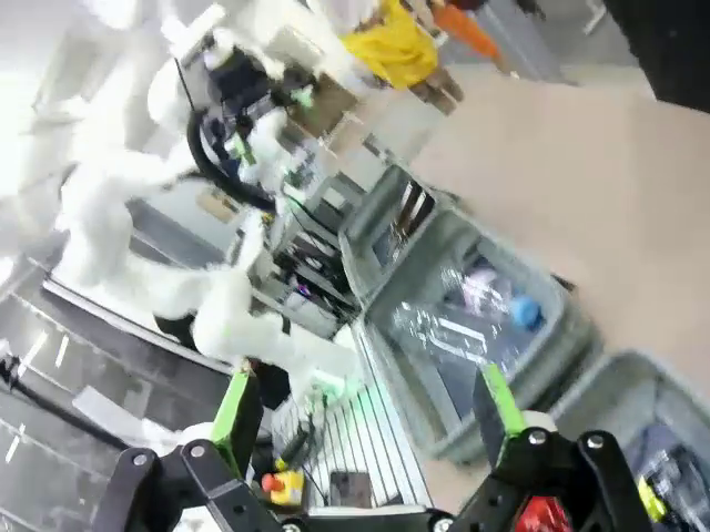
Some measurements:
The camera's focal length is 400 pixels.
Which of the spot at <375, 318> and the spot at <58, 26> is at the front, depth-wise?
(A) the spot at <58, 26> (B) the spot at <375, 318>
(B)

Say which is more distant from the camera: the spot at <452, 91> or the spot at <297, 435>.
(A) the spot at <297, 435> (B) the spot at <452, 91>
(B)

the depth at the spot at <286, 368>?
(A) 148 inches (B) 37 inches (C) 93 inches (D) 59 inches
(B)

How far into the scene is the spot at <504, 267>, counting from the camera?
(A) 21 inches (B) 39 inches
(A)

